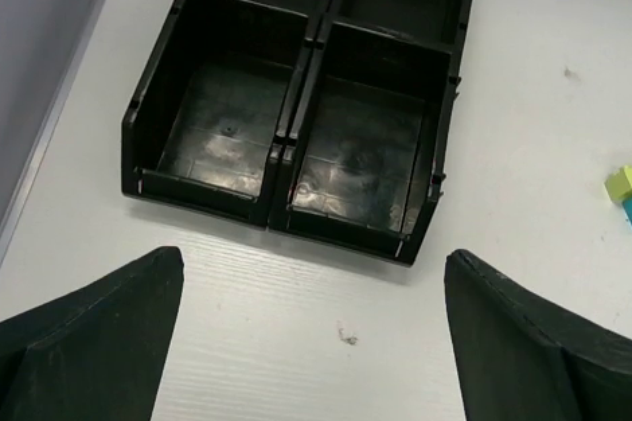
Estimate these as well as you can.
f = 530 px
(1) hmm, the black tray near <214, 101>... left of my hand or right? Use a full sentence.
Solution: With respect to the fingers, the black tray near <214, 101> is located on the left.
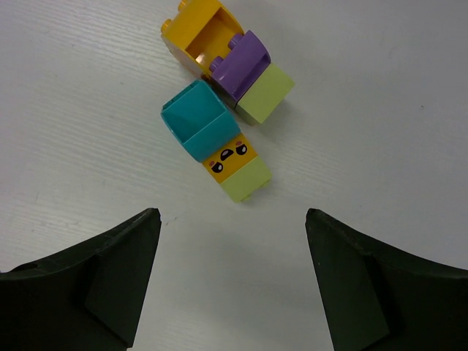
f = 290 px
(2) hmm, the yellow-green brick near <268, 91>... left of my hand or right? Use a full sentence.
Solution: With respect to the fingers, the yellow-green brick near <268, 91> is located on the right.
